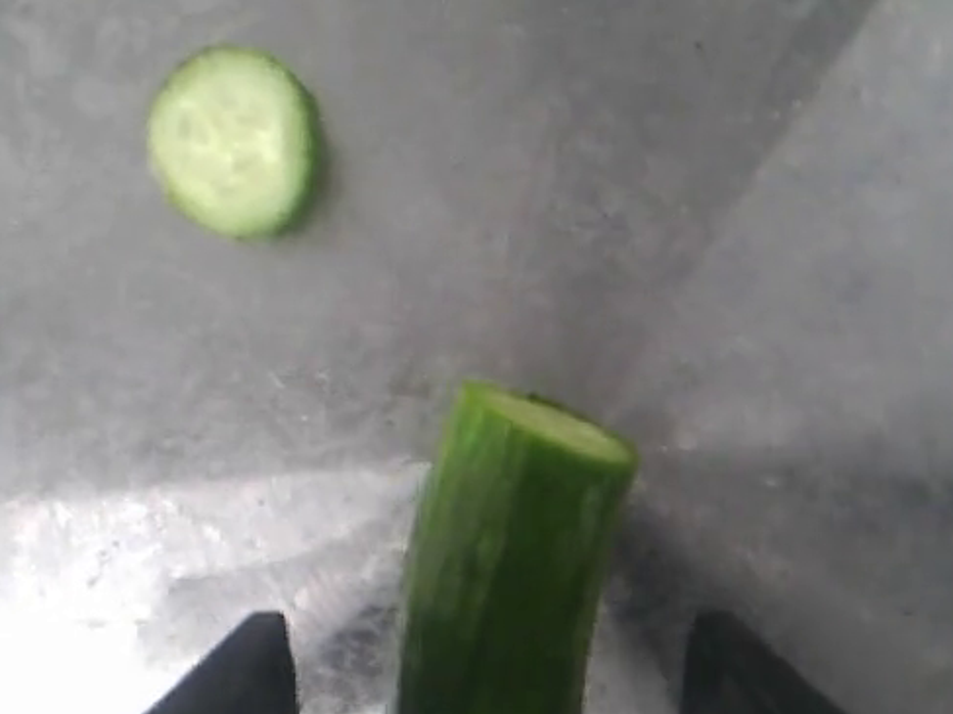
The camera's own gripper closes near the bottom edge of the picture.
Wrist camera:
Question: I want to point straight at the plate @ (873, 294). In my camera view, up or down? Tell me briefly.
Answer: Needs to go up.

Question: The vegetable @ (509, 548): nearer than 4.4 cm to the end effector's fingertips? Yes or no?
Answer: Yes

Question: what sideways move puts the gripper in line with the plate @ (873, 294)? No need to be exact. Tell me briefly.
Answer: Just about 5 cm to the right.

